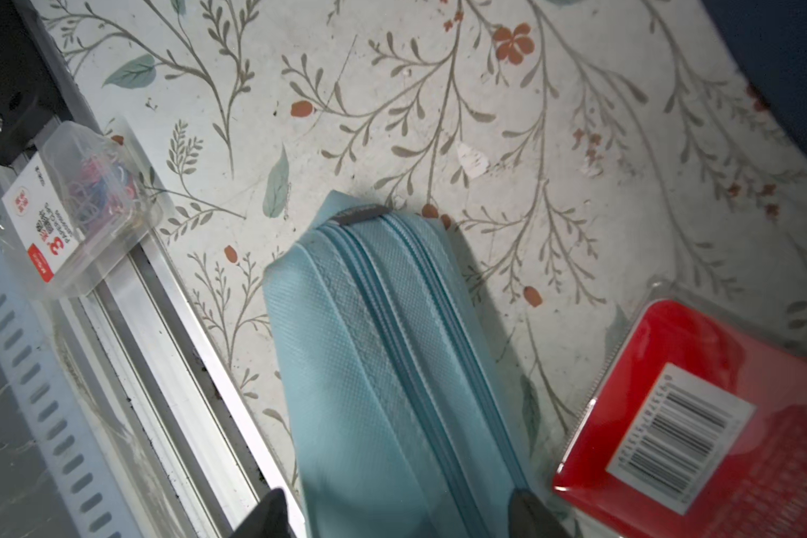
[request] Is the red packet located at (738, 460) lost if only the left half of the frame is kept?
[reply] yes
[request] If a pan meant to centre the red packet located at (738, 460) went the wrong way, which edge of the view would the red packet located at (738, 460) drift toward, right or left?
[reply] right
